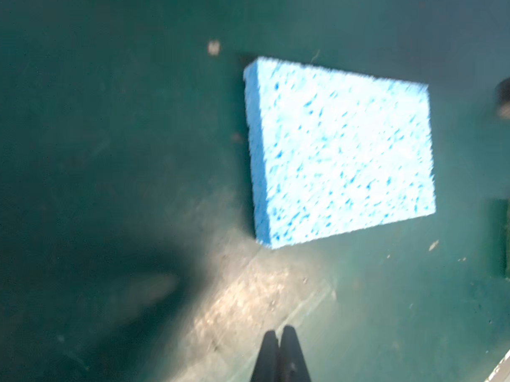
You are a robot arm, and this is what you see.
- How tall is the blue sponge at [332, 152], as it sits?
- Approx. 2.2 cm
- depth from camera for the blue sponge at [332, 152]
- Approx. 13.3 cm
